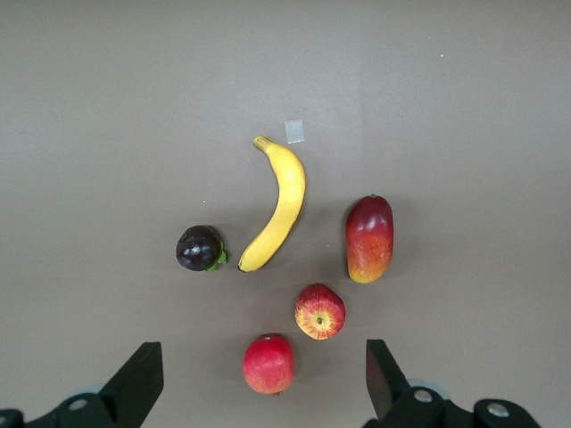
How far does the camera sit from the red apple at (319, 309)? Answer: 0.461 m
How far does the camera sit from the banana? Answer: 0.452 m
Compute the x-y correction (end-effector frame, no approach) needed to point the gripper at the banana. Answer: Right 0.008 m, up 0.105 m
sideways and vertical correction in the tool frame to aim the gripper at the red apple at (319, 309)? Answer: Right 0.052 m, down 0.086 m
